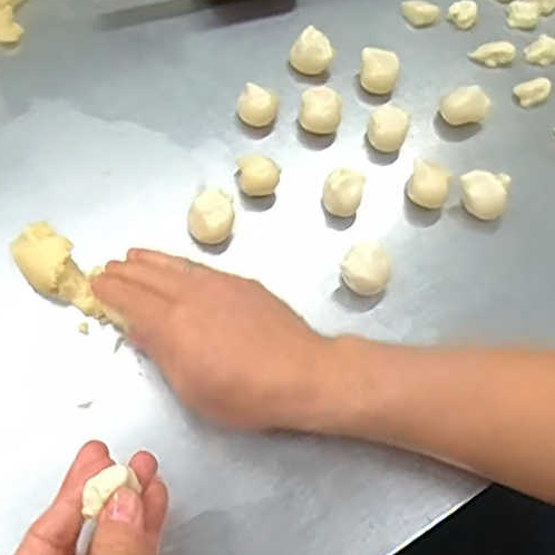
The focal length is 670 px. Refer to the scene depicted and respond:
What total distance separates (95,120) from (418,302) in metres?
0.287

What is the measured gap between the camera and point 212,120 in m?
0.536

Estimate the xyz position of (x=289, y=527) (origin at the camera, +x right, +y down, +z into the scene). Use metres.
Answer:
(0.007, 0.148, 0.405)

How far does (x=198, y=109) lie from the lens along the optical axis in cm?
54.0

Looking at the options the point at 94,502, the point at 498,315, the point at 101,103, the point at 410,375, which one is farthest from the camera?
the point at 101,103

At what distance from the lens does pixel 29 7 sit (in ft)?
1.863

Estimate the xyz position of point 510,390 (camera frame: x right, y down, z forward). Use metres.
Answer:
(0.120, 0.058, 0.349)

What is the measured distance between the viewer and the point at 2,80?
0.533 meters

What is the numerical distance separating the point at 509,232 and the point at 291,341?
0.225 metres

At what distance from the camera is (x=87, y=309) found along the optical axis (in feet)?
1.486

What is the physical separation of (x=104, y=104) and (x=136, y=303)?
20.9 cm

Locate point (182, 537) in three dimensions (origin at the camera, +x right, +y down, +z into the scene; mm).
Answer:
(-56, 152, 397)

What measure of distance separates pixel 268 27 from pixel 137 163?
0.179 meters

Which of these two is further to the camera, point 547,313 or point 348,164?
point 348,164

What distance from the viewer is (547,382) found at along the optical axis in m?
0.349

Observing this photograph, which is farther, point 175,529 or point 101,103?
point 101,103

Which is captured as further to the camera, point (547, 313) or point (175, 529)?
point (547, 313)

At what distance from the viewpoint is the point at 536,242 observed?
1.681 ft

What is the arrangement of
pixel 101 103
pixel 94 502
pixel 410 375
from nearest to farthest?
1. pixel 94 502
2. pixel 410 375
3. pixel 101 103

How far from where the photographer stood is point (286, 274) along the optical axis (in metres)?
0.488

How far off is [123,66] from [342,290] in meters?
0.264

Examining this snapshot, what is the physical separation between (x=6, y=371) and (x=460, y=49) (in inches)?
18.35

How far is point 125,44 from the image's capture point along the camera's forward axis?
1.829 feet
